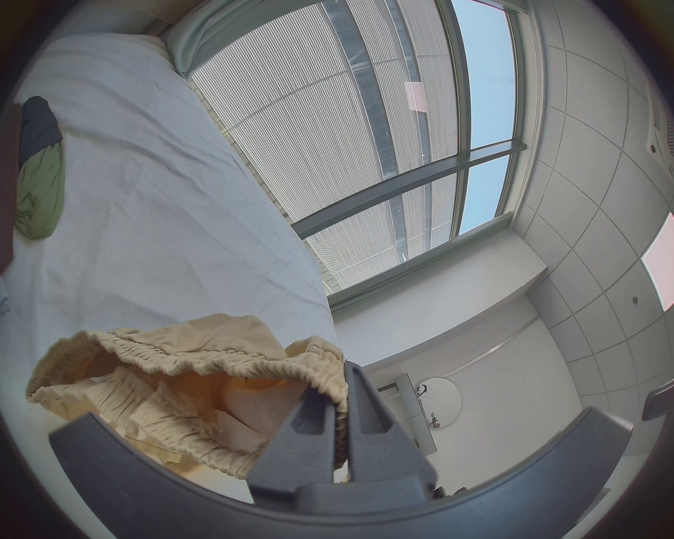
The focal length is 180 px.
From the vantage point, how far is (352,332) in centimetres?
199.0

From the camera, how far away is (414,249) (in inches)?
80.16

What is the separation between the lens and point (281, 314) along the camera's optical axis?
0.656 metres

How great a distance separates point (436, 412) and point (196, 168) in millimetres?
2999

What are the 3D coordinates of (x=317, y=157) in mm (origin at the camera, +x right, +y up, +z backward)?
(-129, 763, -1109)

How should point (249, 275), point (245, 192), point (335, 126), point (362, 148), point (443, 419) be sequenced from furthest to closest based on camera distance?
1. point (443, 419)
2. point (362, 148)
3. point (335, 126)
4. point (245, 192)
5. point (249, 275)

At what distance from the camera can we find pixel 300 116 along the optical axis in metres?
0.873

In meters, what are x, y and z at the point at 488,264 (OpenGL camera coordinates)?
(1.830, 0.061, -1.805)

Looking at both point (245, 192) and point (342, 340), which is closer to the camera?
point (245, 192)

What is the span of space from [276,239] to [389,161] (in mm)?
1051

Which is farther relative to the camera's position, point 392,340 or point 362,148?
point 392,340

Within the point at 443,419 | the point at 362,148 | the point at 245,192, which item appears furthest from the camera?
the point at 443,419

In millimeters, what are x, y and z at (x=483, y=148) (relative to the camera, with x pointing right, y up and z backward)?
(1425, 1174, -1246)

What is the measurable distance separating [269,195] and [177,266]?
1.066 metres

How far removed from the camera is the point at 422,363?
2.043 m

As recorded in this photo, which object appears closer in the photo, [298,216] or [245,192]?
[245,192]

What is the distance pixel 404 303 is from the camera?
1960 mm

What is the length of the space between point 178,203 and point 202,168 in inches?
9.15

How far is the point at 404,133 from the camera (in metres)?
1.100

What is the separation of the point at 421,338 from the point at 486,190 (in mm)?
1848

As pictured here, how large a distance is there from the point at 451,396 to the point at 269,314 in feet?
8.219

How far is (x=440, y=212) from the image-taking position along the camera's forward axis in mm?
1719

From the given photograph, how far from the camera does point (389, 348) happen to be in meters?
1.783
